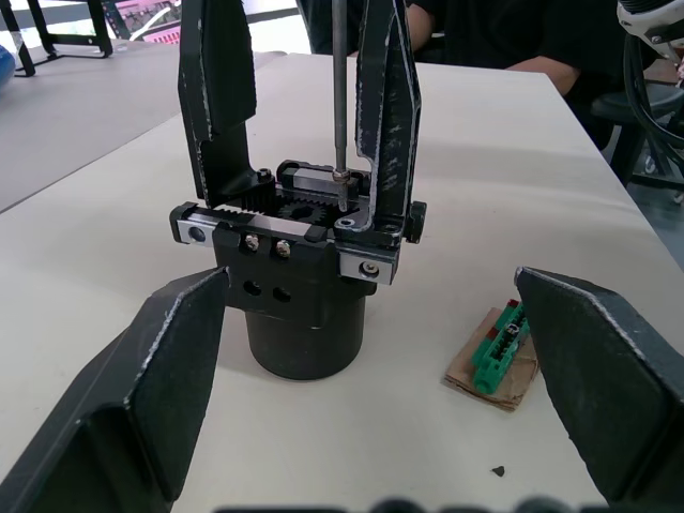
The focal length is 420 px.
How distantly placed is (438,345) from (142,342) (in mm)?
138

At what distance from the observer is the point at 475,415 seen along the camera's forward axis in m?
0.152

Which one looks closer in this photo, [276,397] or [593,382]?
[593,382]

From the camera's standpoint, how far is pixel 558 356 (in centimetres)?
8.2

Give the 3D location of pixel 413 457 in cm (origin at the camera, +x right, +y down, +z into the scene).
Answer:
(2.4, 6.7, 13.8)

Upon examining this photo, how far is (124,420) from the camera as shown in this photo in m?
0.057

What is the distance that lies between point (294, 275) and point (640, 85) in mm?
278

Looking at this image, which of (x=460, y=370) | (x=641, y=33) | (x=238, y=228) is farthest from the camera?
(x=641, y=33)

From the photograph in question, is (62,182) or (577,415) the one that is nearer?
(577,415)

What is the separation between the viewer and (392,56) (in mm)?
103

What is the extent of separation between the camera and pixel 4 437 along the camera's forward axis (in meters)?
0.132

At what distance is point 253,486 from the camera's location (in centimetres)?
13.0

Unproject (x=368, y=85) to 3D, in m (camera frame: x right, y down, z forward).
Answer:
(0.007, -0.043, 0.104)

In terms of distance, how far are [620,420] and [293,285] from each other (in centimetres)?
8.6

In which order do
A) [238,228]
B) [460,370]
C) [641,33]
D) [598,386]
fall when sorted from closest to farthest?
[598,386], [238,228], [460,370], [641,33]

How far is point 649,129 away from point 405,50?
25.4 cm

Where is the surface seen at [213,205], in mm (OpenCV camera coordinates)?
(-44, -18, 140)

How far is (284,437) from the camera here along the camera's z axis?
144 mm

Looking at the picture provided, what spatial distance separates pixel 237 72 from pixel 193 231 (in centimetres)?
5.3

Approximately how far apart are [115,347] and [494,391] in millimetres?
135

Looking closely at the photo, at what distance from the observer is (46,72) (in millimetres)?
535

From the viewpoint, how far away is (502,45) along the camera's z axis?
83.0 centimetres

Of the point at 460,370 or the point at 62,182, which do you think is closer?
the point at 460,370
